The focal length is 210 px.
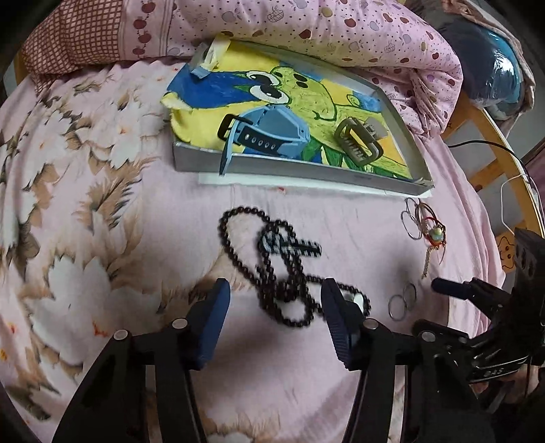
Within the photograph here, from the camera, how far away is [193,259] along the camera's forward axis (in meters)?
0.134

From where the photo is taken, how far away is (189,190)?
0.500ft

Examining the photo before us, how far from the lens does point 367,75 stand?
0.317 metres

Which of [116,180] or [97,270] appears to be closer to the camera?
[97,270]

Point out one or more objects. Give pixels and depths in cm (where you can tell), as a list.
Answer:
- pink apple-print quilt (306, 30)
- black bead necklace (293, 268)
- grey tray (290, 170): 17.7 cm
- blue watch (268, 136): 15.0 cm

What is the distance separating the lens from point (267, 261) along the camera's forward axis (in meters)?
0.152

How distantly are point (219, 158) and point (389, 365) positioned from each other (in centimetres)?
16.0

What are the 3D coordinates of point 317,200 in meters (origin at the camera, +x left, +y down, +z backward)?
(-0.042, -0.027, -0.192)

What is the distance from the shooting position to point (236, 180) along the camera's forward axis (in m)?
0.170

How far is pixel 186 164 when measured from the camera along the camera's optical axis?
5.96 inches

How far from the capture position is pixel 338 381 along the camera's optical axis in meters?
0.127

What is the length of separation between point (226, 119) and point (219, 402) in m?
0.198

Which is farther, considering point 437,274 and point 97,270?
point 437,274

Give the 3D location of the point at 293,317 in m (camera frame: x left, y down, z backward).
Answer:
(-0.014, 0.063, -0.140)

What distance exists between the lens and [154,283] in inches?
4.63

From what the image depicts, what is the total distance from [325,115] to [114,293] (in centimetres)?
30.9

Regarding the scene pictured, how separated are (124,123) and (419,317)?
382mm

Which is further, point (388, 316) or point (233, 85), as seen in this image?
point (233, 85)
